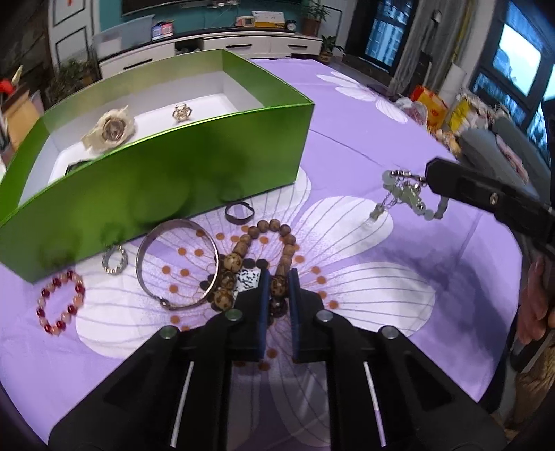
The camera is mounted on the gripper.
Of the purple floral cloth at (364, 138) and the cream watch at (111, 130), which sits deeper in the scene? In terms of distance to the camera, between the purple floral cloth at (364, 138) and the cream watch at (111, 130) the larger belongs to the purple floral cloth.
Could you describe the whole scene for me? Several bracelets and rings lie on a purple cloth with large pale flowers, beside an open green box with a white interior. Black gripper jaws reach in from the bottom, and another black gripper at the right holds a pale green beaded piece. Behind the table are white drawers, plants and windows.
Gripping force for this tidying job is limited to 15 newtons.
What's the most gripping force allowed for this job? The gripping force is limited to 15 newtons.
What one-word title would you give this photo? Jewelry
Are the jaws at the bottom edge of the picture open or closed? Nearly closed
